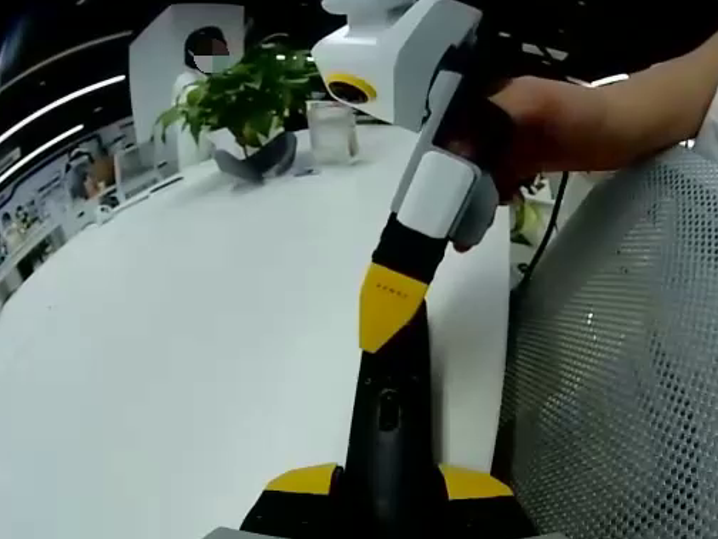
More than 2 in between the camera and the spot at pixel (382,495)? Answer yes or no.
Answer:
Yes.
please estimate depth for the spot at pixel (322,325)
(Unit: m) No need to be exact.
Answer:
It's roughly 0.21 m from the lens.
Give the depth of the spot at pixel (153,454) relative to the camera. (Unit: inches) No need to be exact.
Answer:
The spot at pixel (153,454) sits about 5 in away.
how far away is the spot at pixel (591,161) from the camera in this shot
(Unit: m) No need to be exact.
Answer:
The spot at pixel (591,161) sits about 0.12 m away.
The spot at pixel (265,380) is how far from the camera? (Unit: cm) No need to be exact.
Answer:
17 cm from the camera.
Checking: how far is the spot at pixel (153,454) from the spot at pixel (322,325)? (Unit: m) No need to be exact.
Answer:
It comes to 0.15 m.
